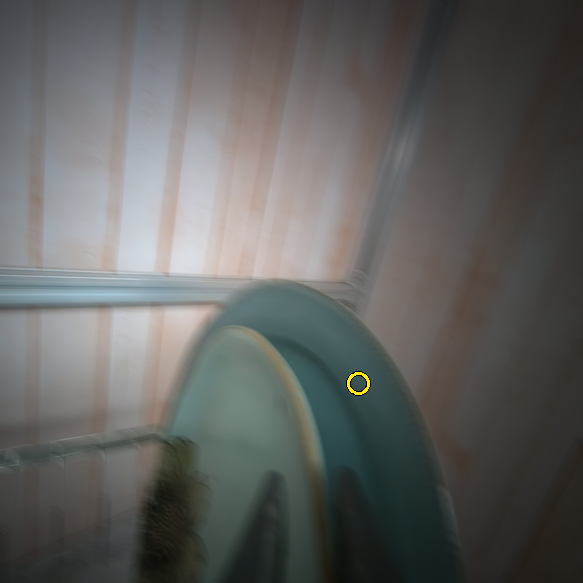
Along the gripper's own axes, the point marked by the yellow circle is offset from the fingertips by 19 mm to the right, 10 mm up and 31 mm forward.
